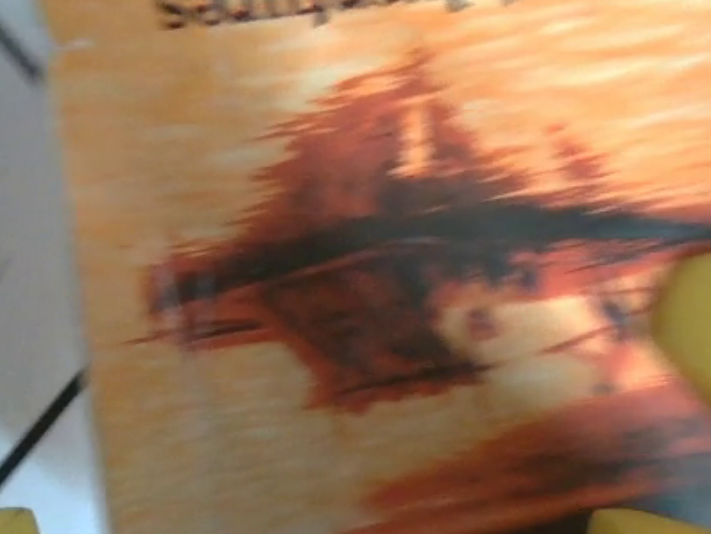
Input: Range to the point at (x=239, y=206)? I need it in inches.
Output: approx. 3.7 in
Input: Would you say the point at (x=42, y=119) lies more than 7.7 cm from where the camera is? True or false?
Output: true
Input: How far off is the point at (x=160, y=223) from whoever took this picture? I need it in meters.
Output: approx. 0.093 m
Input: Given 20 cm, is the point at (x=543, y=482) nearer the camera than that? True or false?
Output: true
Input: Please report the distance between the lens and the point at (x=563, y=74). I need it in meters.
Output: approx. 0.104 m
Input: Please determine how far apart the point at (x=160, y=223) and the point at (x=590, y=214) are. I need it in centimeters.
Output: approx. 6.0 cm
